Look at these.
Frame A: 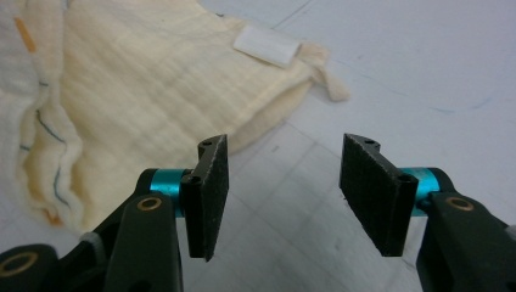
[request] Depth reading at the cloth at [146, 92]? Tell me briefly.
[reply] About 13.3 centimeters.
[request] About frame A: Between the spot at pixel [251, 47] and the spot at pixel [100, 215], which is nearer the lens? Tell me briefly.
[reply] The spot at pixel [100, 215], by the look of it.
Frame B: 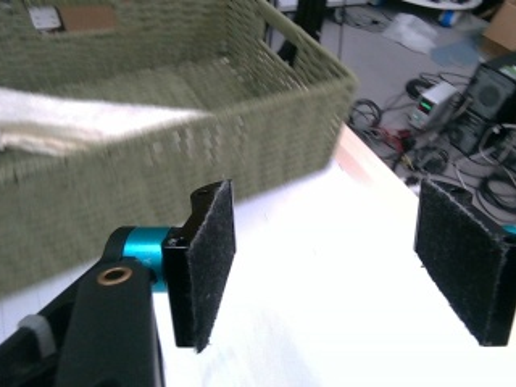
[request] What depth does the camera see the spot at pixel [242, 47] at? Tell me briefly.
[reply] I'd estimate 47.4 centimeters.
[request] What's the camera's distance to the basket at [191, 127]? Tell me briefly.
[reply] The basket at [191, 127] sits about 25.5 centimeters away.
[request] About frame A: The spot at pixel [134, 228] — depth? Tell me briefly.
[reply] Approximately 5.7 centimeters.
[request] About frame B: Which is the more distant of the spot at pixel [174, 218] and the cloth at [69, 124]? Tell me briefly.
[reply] The cloth at [69, 124] is farther.
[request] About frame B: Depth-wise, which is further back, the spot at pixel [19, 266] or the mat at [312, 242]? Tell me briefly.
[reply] The mat at [312, 242] is further away.
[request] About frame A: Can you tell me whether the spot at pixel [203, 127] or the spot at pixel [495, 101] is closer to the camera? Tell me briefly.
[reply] The spot at pixel [203, 127].
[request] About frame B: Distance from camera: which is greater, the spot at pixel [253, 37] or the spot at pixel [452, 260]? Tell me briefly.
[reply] That's the spot at pixel [253, 37].
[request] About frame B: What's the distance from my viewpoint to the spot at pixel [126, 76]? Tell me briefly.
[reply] Approximately 47.4 centimeters.
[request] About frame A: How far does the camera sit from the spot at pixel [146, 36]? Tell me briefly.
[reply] Approximately 15.7 centimeters.
